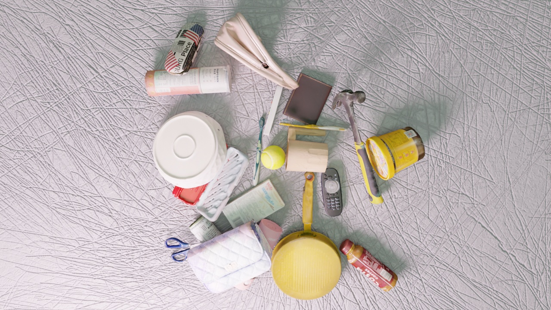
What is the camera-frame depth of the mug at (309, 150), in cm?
105.2
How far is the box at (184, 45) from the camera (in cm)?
101.4
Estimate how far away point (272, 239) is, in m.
1.037
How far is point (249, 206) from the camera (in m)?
1.073
